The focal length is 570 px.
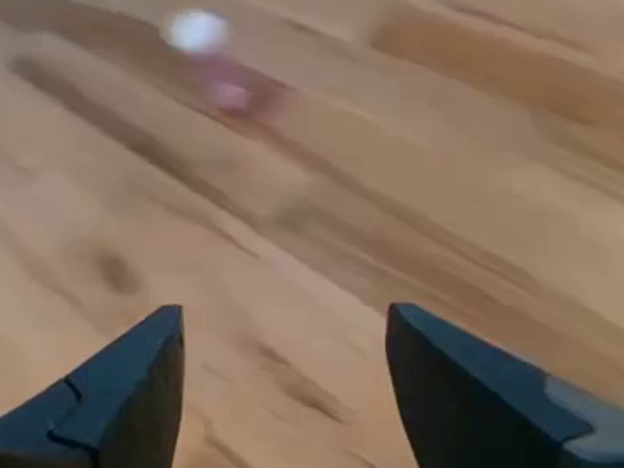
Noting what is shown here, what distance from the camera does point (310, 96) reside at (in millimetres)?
344

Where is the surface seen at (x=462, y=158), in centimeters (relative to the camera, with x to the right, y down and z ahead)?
(7.6, -3.9, 30.8)

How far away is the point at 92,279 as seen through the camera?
320 millimetres

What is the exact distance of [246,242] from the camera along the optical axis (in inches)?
12.19

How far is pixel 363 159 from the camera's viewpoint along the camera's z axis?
318 mm

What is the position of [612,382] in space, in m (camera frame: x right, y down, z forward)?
(0.123, 0.061, 0.253)

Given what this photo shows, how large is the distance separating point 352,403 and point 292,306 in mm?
55

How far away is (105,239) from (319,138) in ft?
0.455

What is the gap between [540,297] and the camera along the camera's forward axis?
272 mm

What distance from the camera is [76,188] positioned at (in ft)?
1.163

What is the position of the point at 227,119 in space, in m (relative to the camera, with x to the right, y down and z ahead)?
(-0.053, -0.071, 0.349)

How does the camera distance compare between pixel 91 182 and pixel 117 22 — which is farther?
pixel 117 22

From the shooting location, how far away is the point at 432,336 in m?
0.093

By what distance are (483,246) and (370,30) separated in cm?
15.5

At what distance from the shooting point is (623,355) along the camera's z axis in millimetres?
256

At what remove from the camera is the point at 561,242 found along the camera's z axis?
281 mm

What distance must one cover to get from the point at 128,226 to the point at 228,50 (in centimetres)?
13.7

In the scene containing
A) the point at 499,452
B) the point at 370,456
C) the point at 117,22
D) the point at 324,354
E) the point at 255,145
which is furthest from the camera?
the point at 117,22

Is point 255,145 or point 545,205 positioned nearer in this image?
point 545,205

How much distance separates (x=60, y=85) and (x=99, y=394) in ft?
1.288

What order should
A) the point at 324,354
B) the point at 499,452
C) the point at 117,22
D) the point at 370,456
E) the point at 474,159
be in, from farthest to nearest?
the point at 117,22 → the point at 474,159 → the point at 324,354 → the point at 370,456 → the point at 499,452

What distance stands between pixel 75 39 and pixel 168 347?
409mm

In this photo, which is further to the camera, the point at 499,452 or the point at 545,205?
the point at 545,205
